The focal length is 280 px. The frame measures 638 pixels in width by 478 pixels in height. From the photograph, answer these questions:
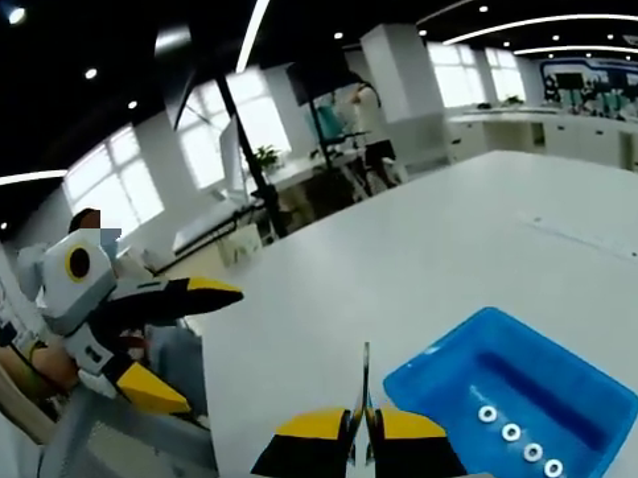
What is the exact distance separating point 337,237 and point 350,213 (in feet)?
0.465

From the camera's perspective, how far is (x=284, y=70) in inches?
155.50

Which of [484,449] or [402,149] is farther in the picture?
[402,149]

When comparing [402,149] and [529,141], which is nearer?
[402,149]

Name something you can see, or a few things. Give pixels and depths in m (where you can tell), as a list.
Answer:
- blue container [455,378]: 0.202 m
- tweezers [365,391]

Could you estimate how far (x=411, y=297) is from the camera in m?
0.340

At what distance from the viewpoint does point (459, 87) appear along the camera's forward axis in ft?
14.379

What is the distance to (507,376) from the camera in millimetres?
179

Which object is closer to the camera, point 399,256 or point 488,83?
point 399,256

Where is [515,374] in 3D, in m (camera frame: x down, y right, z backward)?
(0.115, 0.168, -0.175)

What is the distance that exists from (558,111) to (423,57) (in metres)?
2.291

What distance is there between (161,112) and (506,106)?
19.394ft

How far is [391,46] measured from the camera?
3.082m

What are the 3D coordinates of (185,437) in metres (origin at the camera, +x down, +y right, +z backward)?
(0.200, -0.152, -0.215)

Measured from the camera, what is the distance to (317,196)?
292.8 centimetres

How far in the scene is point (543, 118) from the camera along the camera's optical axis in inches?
72.83

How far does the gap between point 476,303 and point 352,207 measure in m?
0.527

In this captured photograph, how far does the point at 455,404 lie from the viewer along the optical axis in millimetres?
181
